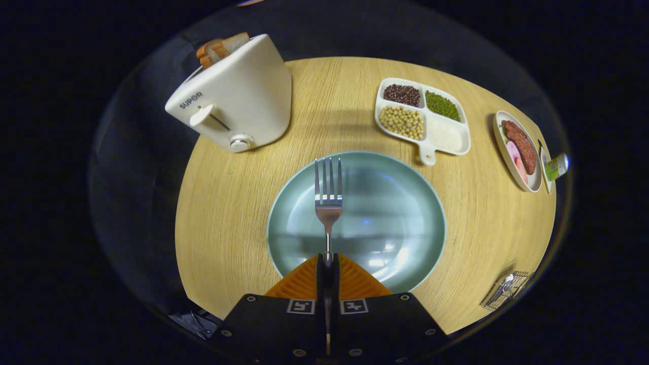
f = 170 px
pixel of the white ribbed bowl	White ribbed bowl not found
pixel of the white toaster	238,99
